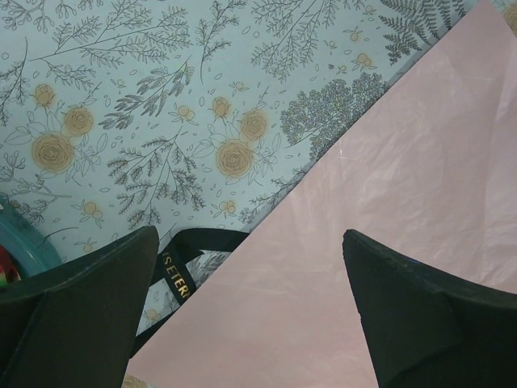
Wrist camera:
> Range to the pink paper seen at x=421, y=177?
364 millimetres.
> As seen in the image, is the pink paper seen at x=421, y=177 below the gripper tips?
No.
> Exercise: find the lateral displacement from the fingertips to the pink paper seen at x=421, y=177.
Right 196 millimetres.
